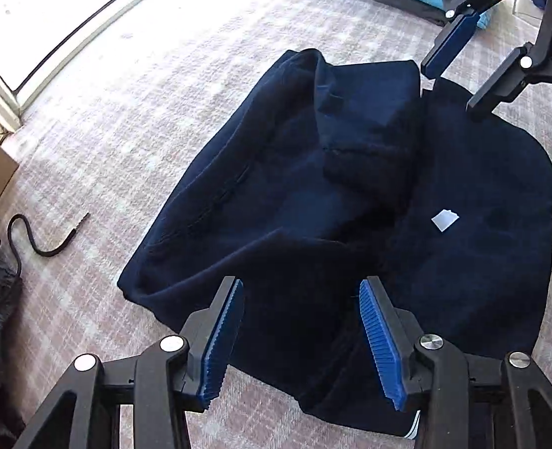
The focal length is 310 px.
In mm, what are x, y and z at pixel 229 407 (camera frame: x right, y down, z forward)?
(-33, 119, 174)

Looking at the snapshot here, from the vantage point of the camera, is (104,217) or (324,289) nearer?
(324,289)

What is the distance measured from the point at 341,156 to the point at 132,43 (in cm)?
35.9

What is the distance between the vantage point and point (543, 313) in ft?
0.505

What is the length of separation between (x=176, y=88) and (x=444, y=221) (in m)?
0.283

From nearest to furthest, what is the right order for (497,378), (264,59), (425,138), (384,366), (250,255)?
1. (497,378)
2. (384,366)
3. (250,255)
4. (425,138)
5. (264,59)

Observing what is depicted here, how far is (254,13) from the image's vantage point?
1.097 ft

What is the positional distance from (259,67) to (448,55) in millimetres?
191

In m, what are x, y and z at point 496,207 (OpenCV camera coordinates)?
(0.163, -0.010, 0.186)

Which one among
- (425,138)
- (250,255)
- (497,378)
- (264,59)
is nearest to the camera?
(497,378)

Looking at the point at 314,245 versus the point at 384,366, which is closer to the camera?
the point at 384,366

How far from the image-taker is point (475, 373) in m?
0.063

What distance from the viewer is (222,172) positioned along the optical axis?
0.206 metres

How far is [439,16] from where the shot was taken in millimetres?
285

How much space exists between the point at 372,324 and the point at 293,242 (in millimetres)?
67

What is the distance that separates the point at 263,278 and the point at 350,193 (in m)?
0.077

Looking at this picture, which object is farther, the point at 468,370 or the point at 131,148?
the point at 131,148

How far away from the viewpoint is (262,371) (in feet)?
0.556

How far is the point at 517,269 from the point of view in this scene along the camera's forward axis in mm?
163

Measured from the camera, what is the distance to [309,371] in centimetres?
16.5

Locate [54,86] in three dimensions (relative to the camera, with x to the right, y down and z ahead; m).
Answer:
(-0.339, -0.196, 0.337)

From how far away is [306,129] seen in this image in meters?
0.216
